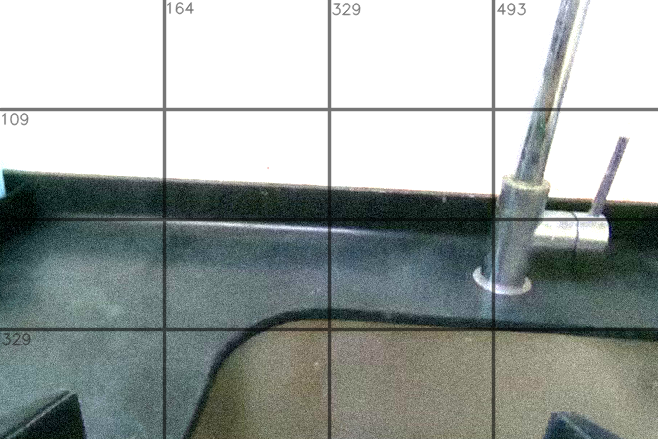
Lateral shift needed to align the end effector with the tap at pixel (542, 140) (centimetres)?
17.1 cm right to line up with the tap at pixel (542, 140).
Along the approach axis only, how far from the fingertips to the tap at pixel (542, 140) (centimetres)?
The tap at pixel (542, 140) is 29.5 cm ahead.
